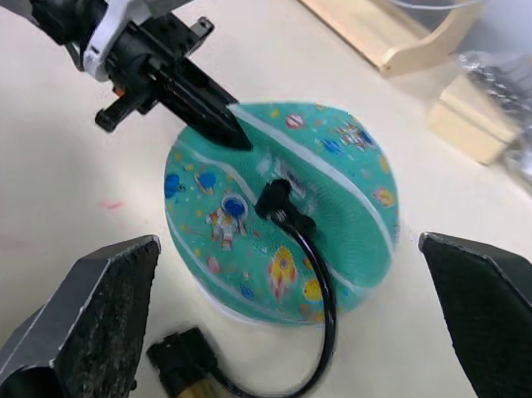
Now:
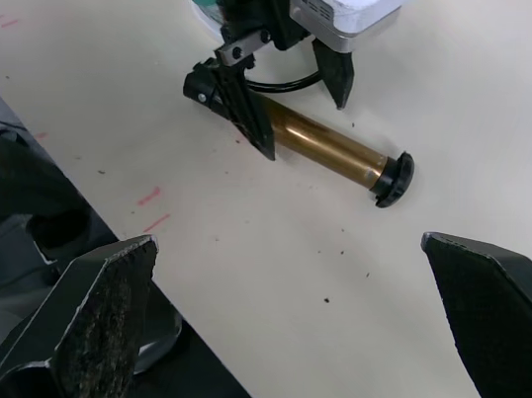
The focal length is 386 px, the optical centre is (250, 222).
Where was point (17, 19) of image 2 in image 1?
[22, 231]
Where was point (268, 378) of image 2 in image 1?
out of view
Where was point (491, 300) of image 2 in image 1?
on the gripper
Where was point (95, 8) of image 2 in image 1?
[100, 234]
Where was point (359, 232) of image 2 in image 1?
out of view
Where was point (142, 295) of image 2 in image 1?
on the gripper
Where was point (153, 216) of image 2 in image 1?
out of view
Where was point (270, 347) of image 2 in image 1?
out of view
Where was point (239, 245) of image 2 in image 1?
out of view
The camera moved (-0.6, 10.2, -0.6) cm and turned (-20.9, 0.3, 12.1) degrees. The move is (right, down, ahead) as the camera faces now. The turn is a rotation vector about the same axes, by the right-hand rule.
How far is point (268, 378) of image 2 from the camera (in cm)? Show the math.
In image 1: out of view, so can't triangulate
Depth ~ 25.5 cm
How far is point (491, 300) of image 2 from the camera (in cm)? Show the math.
In image 1: it moves with the camera, so can't triangulate
Depth ~ 7.3 cm
